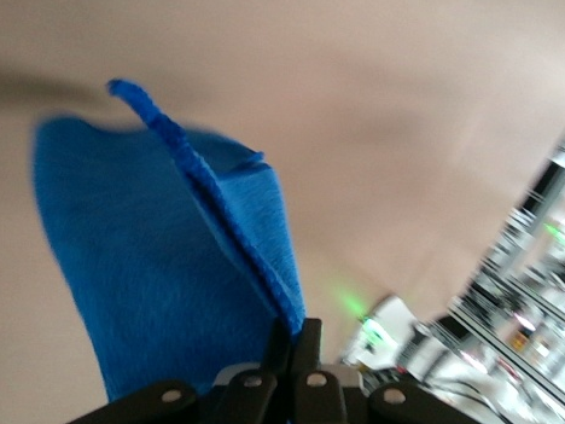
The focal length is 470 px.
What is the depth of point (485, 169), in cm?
123.2
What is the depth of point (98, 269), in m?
0.192
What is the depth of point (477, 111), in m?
0.988
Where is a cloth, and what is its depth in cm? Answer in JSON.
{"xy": [164, 218], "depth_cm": 20.0}
